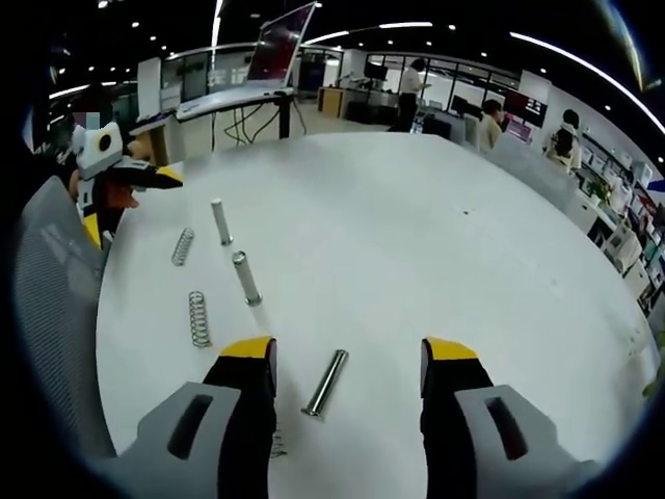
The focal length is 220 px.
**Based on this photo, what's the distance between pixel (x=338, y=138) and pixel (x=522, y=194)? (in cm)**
Close to 64.1cm.

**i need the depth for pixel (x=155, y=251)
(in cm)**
Looks like 21.4cm.

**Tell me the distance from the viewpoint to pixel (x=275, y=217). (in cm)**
Roughly 28.7cm from the viewpoint.

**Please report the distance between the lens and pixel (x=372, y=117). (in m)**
4.017m from the camera.

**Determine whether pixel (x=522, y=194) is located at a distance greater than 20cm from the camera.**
Yes

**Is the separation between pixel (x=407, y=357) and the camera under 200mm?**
Yes

